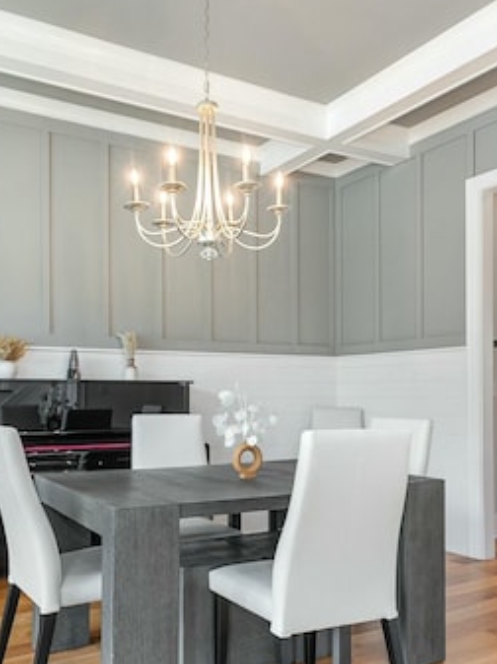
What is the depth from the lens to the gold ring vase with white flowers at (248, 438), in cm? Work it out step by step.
Edges: (241, 391), (242, 478)
Physical span across the view ≈ 34.9 cm
Span in the image = sqrt((242 - 241)^2 + (478 - 391)^2) = 87 px
Focal length ≈ 660 px
Distance = focal length * physical span / span in the image = 660 * 34.9 / 87 = 264.8 cm
